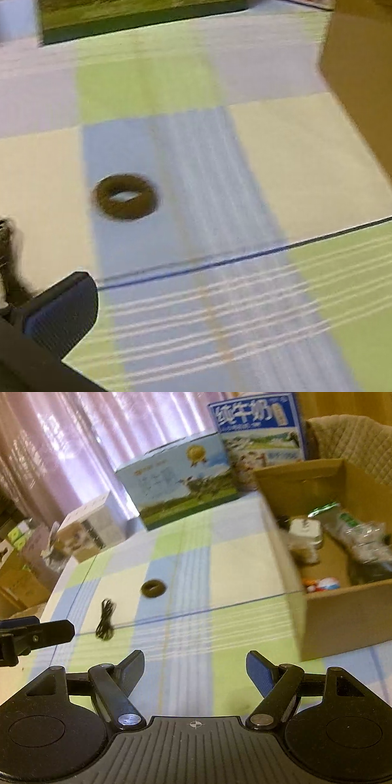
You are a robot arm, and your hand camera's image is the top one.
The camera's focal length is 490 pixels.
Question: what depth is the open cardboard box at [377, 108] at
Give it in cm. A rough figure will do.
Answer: 43 cm

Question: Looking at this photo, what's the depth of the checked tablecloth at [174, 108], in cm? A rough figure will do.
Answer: 48 cm

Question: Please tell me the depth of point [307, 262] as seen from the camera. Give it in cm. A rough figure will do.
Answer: 37 cm

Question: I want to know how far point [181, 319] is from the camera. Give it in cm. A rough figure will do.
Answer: 34 cm

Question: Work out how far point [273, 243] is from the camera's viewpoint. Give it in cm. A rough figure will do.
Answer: 38 cm

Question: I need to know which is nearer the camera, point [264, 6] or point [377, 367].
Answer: Point [377, 367]

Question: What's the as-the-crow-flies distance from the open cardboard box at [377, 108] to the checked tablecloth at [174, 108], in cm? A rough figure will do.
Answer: 20 cm

